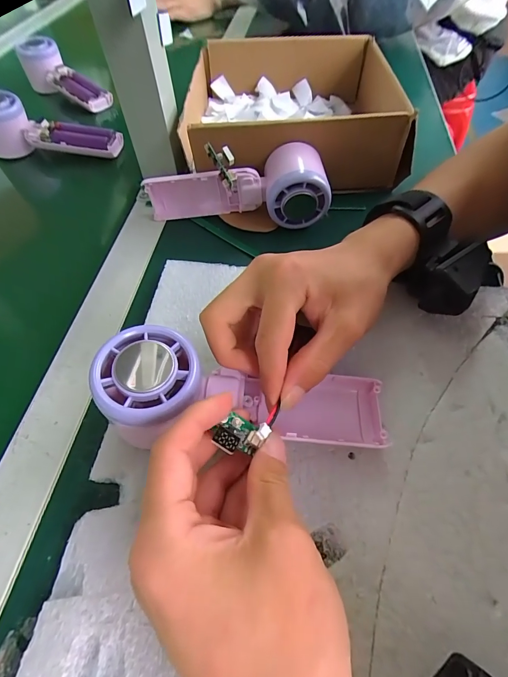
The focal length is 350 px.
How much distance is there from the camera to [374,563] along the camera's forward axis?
0.183m

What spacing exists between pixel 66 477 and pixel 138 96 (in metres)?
0.310

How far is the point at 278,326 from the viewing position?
187mm

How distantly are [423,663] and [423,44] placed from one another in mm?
1277

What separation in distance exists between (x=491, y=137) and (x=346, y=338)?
244mm

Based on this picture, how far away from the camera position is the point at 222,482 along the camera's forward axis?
181mm

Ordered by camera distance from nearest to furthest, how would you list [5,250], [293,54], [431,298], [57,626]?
[57,626]
[431,298]
[293,54]
[5,250]

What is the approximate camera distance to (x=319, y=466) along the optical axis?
210 millimetres

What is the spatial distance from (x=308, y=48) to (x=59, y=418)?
1.576 ft

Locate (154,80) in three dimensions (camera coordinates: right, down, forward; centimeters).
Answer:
(-8.6, -22.1, 29.7)

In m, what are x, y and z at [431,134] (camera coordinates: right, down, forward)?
(0.316, -0.365, 0.624)

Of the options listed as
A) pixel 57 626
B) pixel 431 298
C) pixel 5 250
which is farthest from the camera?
pixel 5 250

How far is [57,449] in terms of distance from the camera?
22.8 cm

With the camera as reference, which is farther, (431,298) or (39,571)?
(431,298)

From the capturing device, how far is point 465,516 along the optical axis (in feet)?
0.628

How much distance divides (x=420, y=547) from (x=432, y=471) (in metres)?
0.041

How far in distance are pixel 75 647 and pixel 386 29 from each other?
2.513 ft

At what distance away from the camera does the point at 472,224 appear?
269 millimetres

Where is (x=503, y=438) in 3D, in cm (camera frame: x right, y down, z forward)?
(14.8, 5.9, 21.3)

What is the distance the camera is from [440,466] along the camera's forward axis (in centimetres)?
20.7

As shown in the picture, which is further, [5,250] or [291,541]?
[5,250]

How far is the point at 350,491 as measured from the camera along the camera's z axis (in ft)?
0.664

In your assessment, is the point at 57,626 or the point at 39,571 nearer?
the point at 57,626
